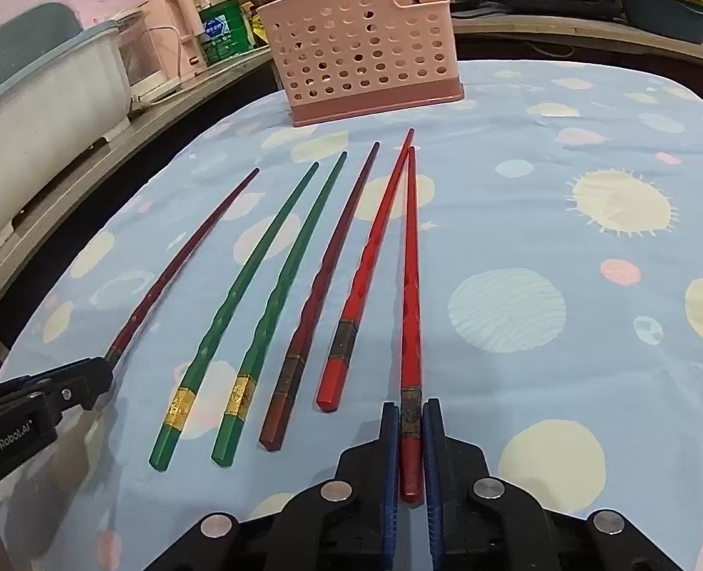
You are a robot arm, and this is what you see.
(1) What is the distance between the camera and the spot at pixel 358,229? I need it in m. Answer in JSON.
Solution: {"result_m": 0.218}
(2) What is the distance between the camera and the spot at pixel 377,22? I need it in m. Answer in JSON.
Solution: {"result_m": 0.305}
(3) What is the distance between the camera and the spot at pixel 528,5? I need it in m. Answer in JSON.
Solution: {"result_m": 0.655}
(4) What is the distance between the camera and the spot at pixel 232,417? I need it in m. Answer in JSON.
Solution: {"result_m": 0.147}
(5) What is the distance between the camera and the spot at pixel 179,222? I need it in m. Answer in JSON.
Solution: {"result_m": 0.308}
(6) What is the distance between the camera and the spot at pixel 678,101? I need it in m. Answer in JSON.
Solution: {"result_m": 0.274}
